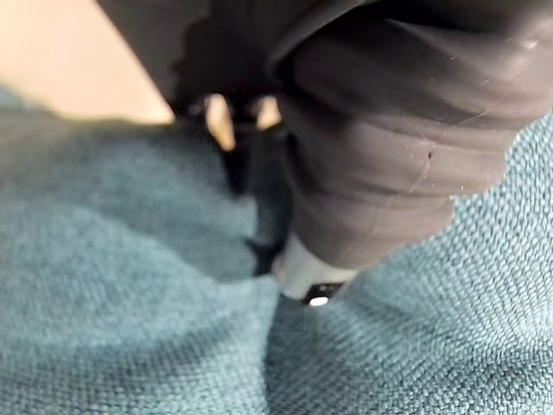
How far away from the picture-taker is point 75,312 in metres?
0.08

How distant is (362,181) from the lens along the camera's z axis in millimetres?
63

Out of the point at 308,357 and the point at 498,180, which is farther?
the point at 308,357

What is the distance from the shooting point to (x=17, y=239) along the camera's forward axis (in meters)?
0.10

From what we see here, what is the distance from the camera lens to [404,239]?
73 millimetres

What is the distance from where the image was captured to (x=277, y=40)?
0.221 ft

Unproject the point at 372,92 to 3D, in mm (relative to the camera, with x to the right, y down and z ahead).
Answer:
(19, -27, 56)

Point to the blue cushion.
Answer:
[130,328]

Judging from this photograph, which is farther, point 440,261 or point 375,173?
point 440,261

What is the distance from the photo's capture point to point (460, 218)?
90mm

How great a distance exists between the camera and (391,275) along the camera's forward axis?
97 millimetres

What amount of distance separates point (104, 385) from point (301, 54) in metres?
0.10

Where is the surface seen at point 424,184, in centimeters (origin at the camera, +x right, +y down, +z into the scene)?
(3.2, -0.9, 6.2)

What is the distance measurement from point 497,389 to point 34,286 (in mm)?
150

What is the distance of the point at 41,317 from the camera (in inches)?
3.17

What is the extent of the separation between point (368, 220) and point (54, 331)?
3.74 inches
